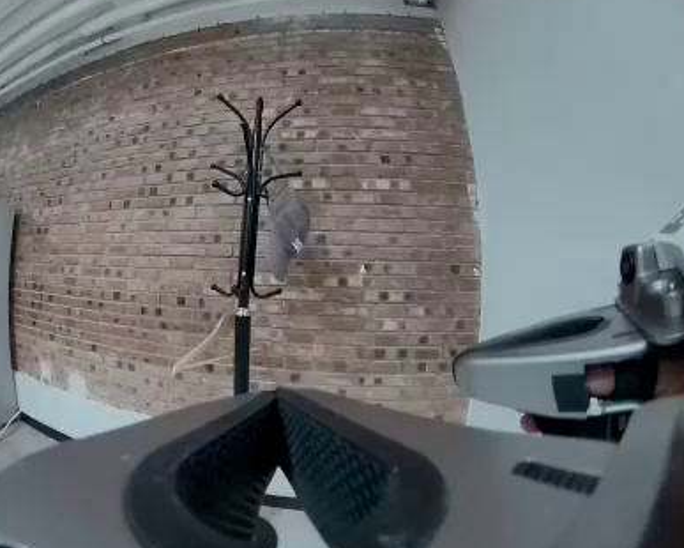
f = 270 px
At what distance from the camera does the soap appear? The camera can't see the soap from here.
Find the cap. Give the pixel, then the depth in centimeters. 287,230, 75.4 centimeters
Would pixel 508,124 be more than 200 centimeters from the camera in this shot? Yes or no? no
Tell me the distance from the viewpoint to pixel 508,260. The distance from the camera to pixel 508,260 is 107.3 centimeters.
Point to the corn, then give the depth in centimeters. I don't see the corn anywhere in the frame.
